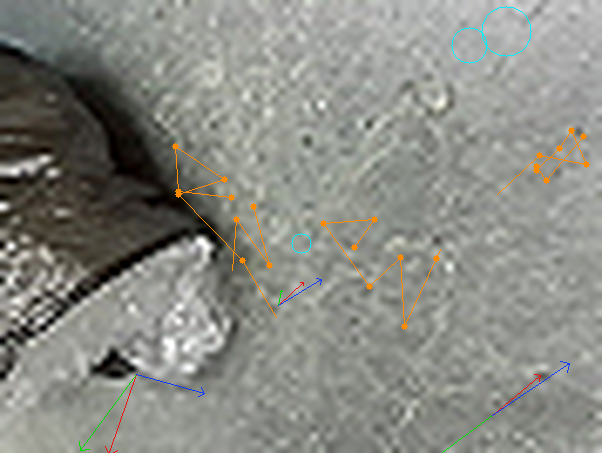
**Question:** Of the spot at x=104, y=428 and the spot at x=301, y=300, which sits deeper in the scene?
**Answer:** the spot at x=104, y=428

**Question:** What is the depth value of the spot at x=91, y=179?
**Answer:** 38.6 cm

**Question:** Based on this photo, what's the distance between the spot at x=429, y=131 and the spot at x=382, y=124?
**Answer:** 2.8 cm

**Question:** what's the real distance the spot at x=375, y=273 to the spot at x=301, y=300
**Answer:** 6.4 cm

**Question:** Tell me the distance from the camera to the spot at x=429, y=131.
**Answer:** 32.1 cm

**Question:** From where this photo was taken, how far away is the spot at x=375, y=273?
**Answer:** 36.1 cm

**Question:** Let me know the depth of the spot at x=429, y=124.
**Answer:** 32.0 cm

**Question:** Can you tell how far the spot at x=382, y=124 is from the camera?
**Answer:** 33.7 cm

